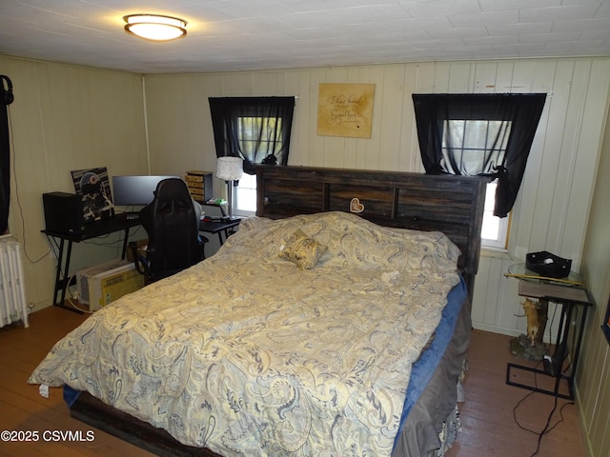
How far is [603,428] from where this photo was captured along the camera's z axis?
2162 mm

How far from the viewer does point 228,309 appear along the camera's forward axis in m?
2.54

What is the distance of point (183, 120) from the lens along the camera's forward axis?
4910 mm

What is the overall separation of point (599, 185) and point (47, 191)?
4779 mm

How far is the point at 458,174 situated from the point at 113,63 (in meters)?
3.38

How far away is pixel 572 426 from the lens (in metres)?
2.68

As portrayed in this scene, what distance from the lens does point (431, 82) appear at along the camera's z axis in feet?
12.1

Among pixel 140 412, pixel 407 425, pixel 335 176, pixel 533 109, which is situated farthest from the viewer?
pixel 335 176

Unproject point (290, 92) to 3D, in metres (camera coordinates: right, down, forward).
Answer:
(-0.15, -1.37, 4.28)

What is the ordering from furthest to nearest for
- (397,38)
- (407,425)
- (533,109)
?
(533,109)
(397,38)
(407,425)

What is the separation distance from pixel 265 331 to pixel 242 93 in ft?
9.93

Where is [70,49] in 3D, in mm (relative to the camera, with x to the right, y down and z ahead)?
(-1869, -1421, 3365)

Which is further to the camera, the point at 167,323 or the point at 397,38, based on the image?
the point at 397,38

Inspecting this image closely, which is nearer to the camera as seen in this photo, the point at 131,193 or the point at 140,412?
the point at 140,412

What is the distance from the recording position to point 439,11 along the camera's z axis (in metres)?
2.11

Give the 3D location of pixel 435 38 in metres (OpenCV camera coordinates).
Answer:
(0.84, -1.23, 2.73)

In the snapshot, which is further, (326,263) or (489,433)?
(326,263)

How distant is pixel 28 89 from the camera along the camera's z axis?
385 cm

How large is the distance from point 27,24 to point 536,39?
123 inches

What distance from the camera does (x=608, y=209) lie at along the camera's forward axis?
8.87 ft

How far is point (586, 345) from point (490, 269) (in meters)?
1.02

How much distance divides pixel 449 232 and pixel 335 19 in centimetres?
208

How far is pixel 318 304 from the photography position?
8.77 ft
